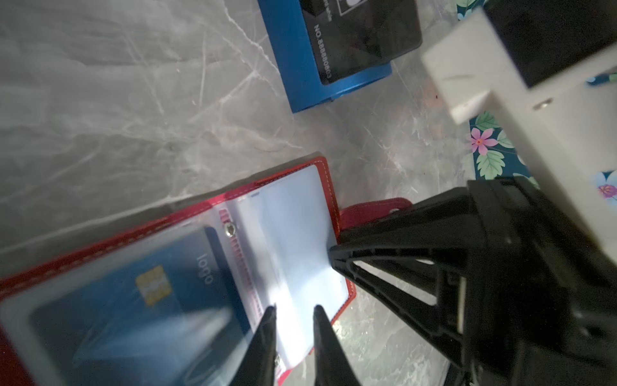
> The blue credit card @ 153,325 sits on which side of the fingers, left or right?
left
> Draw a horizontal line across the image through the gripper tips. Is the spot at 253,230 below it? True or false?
false
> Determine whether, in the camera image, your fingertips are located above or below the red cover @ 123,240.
below
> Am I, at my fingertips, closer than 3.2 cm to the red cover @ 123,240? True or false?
false
